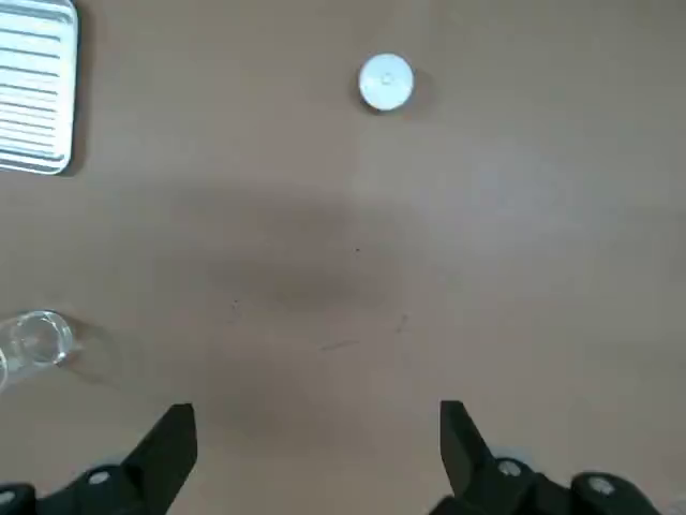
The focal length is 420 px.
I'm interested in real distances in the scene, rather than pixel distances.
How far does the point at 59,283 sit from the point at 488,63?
0.561 metres

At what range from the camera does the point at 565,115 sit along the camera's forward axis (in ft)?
1.394

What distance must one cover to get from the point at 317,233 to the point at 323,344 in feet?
0.429

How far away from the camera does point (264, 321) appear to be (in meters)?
0.490

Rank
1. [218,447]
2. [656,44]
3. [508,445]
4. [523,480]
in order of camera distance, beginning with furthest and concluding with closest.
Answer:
[218,447] → [508,445] → [656,44] → [523,480]

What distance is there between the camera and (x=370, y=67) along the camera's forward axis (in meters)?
0.404

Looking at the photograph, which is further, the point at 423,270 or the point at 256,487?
the point at 256,487

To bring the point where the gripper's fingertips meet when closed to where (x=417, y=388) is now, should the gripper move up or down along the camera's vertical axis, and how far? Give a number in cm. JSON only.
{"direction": "down", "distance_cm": 9.6}

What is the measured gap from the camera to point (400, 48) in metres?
0.433

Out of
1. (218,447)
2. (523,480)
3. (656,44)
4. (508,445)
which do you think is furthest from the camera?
(218,447)

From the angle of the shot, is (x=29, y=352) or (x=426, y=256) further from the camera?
(x=29, y=352)

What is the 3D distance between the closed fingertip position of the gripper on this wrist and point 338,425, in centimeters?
37.2

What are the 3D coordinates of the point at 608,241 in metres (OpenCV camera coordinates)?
(0.280, -0.018, 0.437)

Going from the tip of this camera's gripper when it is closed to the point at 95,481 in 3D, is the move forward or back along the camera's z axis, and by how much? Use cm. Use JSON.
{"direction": "back", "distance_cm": 6.1}

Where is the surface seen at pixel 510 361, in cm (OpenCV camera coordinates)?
(18.7, 11.4, 46.5)

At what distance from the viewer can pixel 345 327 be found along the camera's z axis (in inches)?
18.92

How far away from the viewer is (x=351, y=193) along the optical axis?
459 mm

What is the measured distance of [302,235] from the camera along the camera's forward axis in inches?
18.55

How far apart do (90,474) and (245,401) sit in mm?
435

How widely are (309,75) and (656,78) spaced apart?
352 millimetres

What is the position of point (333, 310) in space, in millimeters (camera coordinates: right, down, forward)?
(-12, 59, 479)

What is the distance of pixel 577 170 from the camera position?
43.1cm

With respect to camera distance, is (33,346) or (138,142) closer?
(138,142)

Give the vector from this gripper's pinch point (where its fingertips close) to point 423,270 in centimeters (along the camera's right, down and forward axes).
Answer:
(9.7, -4.2, 30.6)

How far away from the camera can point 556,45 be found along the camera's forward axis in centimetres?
41.7

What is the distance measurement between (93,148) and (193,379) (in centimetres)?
30.0

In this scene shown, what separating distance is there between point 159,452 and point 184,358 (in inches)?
16.88
